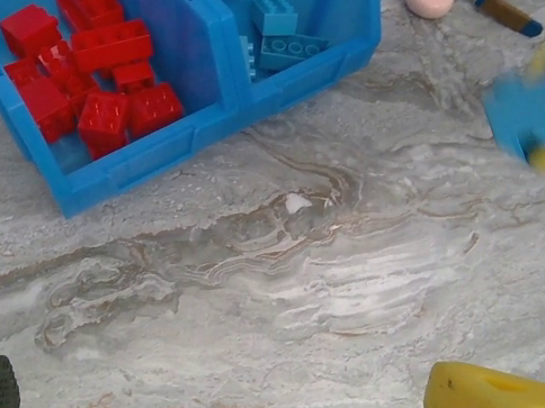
<question>Give an estimate of the distance between the glossy red brick near (x=30, y=29) and the light blue brick near (x=274, y=15).</question>
<answer>Best guess: 21.8cm.</answer>
<question>Work out how far the light blue brick near (x=274, y=15) is from the camera's viewpoint.</question>
<answer>39.9cm from the camera.</answer>
<question>how wide would u say the glossy red brick near (x=30, y=29) is</question>
<answer>Close to 5.0cm.</answer>
<question>What's the distance from my viewpoint to the glossy red brick near (x=30, y=29)?</question>
<answer>Roughly 38.7cm.</answer>
